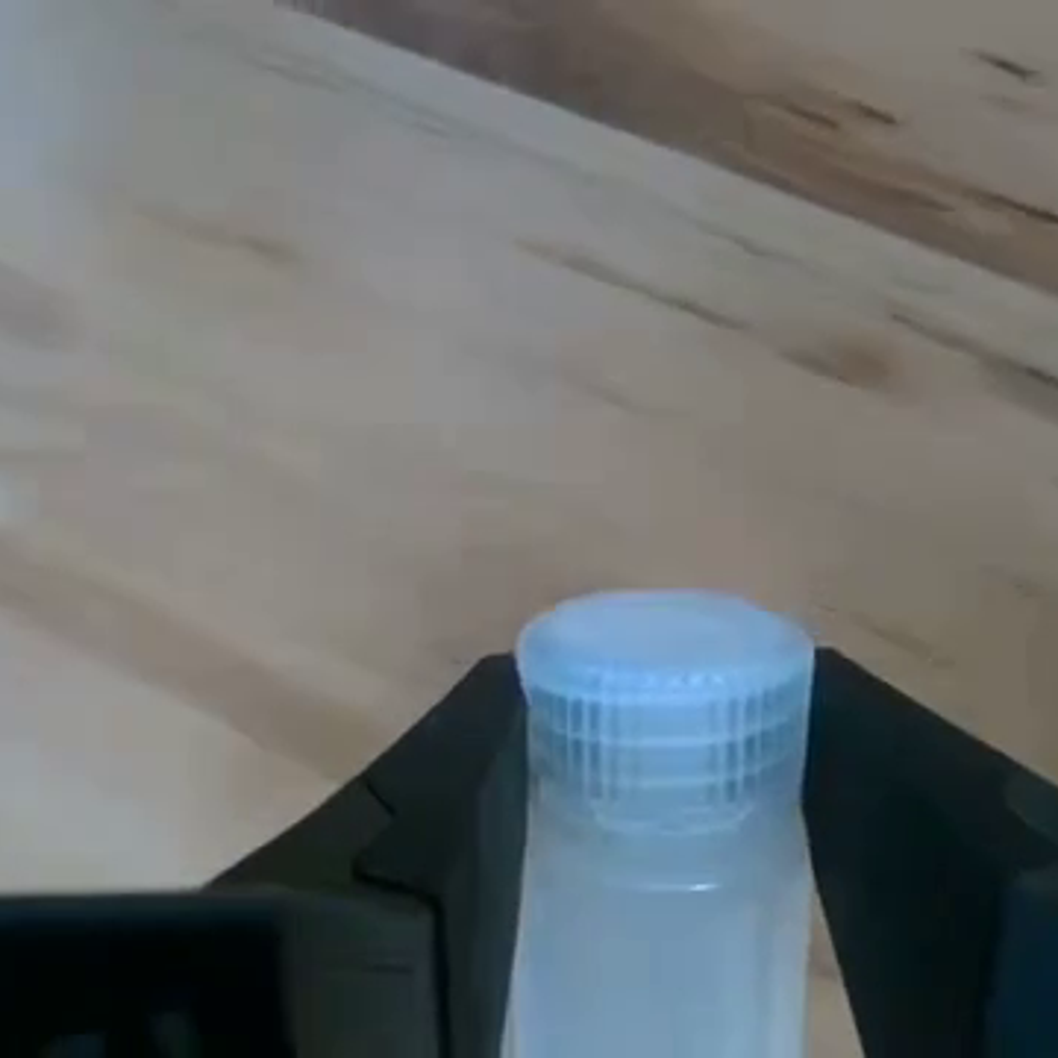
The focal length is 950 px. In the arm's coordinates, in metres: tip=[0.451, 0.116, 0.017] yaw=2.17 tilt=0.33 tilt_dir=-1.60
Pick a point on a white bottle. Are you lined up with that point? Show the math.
White bottle: at (662, 780)
Spot straight below the gripper: (664, 693)
Error right in the image ≈ 0.002 m
Error up in the image ≈ -0.006 m
Image right, in the arm's axes = (cos(yaw), sin(yaw)) = (cos(2.17), sin(2.17)) = (-0.564, 0.826)
Image up, in the arm's axes = (-sin(yaw), cos(yaw)) = (-0.826, -0.564)
Move = error right × image right + error up × image up = 0.002 × (-0.564, 0.826) + (-0.006) × (-0.826, -0.564) = (0.004, 0.005) m
Target = tip + move = (0.451, 0.116) + (0.004, 0.005) = (0.455, 0.121) m
Length of the move = √(0.004² + 0.005²) = 0.006 m
Lined up (within 0.02 m)? 0.006 < 0.02, so yes
